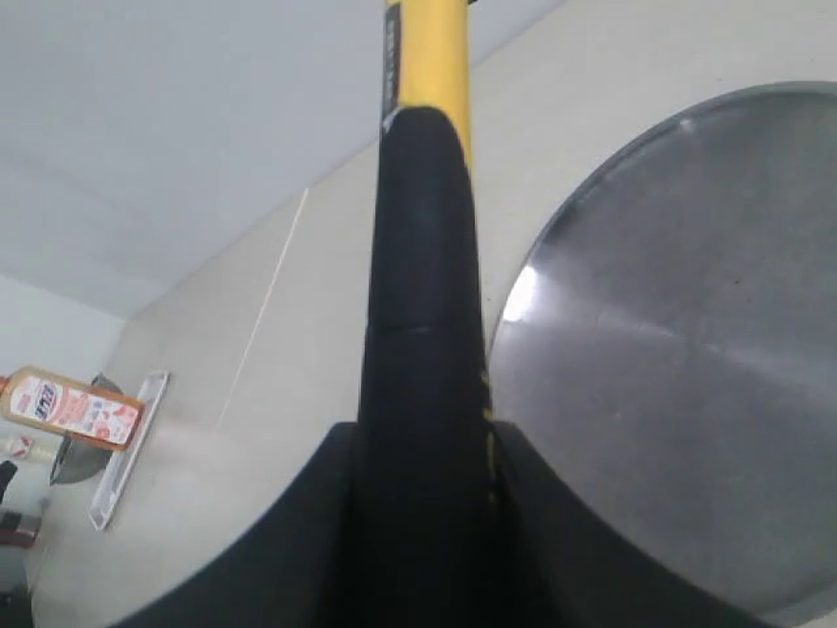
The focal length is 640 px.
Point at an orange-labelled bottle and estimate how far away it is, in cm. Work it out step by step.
Pixel: (66, 407)
Edges: (60, 435), (77, 381)
Apparent size = √((77 − 60)² + (435 − 381)²) = 57 px
Physical size ≈ 9.2 cm
Depth = focal length × physical size ÷ apparent size = 640 × 9.2 ÷ 57 = 103.3 cm
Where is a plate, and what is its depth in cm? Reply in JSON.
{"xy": [654, 340], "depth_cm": 25.9}
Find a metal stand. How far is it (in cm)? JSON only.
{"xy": [124, 452], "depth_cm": 113.7}
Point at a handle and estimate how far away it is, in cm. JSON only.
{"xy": [419, 262], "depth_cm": 10.3}
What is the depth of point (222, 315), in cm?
97.1
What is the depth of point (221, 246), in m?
1.168
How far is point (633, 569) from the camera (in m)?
0.071
